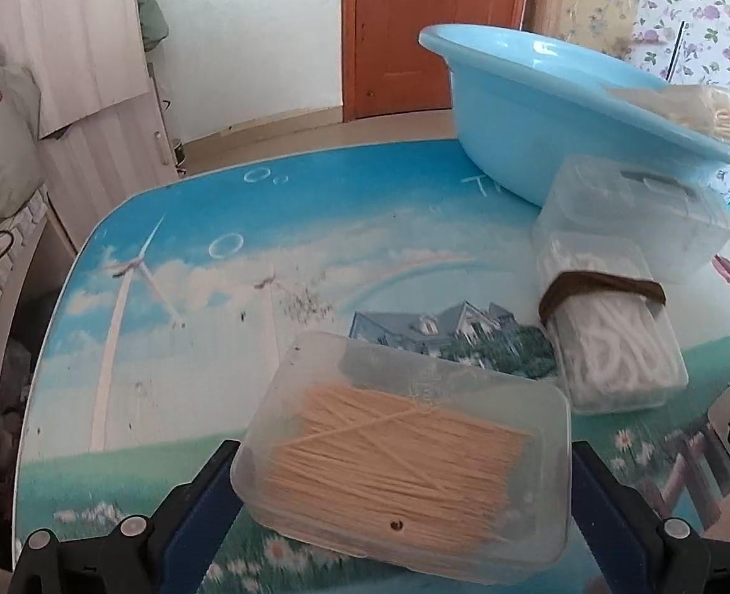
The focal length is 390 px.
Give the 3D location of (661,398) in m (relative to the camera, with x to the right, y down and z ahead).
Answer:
(0.118, 0.038, 0.118)

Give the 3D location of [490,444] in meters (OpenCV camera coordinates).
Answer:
(0.033, 0.039, 0.094)

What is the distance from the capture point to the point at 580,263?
144 millimetres

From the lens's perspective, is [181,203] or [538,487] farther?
[181,203]

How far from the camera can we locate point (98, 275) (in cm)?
19.9

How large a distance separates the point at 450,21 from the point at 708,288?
1689 millimetres

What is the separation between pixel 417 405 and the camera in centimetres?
10.5

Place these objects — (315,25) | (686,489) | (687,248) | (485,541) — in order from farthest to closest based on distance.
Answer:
(315,25) > (687,248) > (686,489) > (485,541)

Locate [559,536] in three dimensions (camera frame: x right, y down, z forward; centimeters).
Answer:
(4.7, 5.9, 7.3)

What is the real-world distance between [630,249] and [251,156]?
4.803ft

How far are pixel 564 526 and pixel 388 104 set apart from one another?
5.802 feet

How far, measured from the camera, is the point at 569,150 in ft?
0.539

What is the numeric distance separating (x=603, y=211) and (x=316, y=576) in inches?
7.15

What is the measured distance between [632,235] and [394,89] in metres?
1.647

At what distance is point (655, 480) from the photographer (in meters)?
0.105

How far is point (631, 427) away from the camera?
122 mm

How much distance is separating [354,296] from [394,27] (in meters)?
1.600

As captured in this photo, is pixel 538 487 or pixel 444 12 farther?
pixel 444 12

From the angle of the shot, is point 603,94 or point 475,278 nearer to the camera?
point 603,94

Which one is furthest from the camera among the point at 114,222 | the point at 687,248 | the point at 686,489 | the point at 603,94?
the point at 114,222

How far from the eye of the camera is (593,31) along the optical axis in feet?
3.774

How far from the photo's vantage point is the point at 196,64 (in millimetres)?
1151

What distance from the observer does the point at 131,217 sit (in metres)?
0.240
